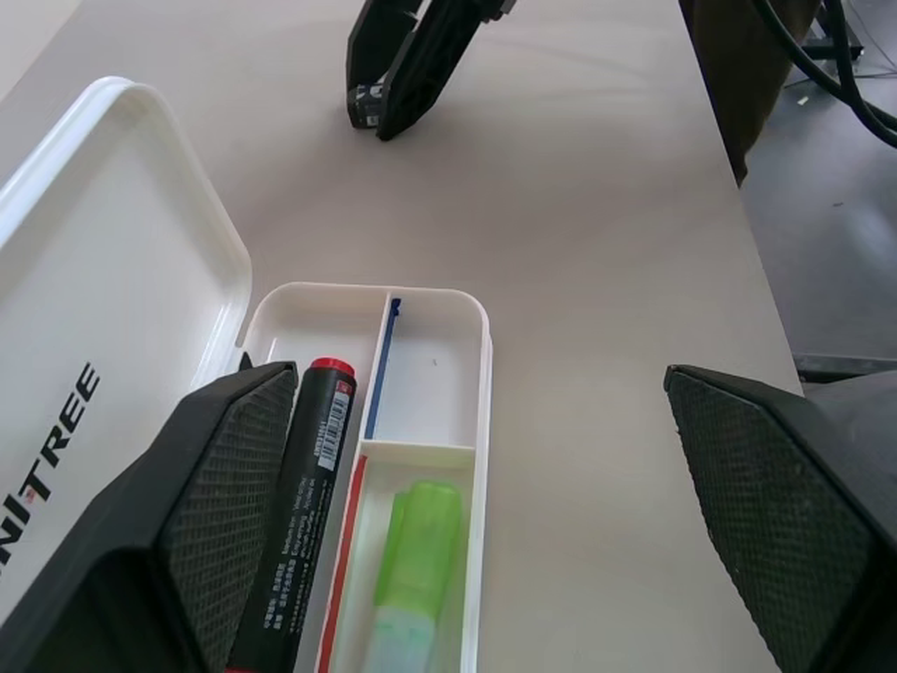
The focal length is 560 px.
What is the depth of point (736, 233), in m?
0.235
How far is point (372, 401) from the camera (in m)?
0.191
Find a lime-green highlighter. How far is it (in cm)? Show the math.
Location: (409, 561)
Edge pixels: (380, 573), (447, 587)
Span in the image = sqrt((447 - 380)^2 + (587 - 573)^2) = 68 px
Actual span: about 1.9 cm
Depth = focal length * actual span / span in the image = 560 * 1.9 / 68 = 15.6 cm
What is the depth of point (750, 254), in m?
0.228
